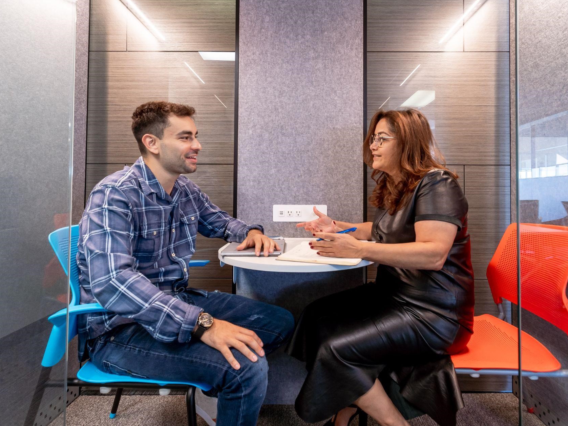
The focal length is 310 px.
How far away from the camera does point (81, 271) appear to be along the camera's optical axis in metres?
1.33

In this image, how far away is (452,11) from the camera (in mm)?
1915

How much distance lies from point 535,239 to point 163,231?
134 cm

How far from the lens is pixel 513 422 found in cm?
158

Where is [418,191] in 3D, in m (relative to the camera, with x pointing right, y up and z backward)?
(0.58, 0.09, -1.29)

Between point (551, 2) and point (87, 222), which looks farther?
point (87, 222)

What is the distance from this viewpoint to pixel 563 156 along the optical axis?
0.63 m

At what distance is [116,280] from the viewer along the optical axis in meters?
1.09

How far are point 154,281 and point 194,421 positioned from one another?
0.57 m

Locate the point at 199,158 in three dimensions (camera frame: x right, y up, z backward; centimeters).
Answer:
(-53, 35, -201)

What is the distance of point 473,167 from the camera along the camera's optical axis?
191 centimetres

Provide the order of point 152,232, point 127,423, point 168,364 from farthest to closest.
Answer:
point 127,423
point 152,232
point 168,364

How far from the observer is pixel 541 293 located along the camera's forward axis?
3.37ft

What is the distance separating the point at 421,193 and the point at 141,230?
1.18m

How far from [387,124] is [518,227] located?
0.99 metres

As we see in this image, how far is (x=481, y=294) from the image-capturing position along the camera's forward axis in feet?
6.31

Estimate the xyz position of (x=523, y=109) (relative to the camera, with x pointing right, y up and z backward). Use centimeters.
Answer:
(52, 23, -64)

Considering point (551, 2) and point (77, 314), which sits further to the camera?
point (77, 314)

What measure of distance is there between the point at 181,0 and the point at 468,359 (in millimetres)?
2527

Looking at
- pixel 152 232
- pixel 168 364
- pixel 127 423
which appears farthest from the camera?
pixel 127 423

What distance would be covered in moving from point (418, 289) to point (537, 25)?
961mm

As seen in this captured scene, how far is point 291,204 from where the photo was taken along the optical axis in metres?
1.91
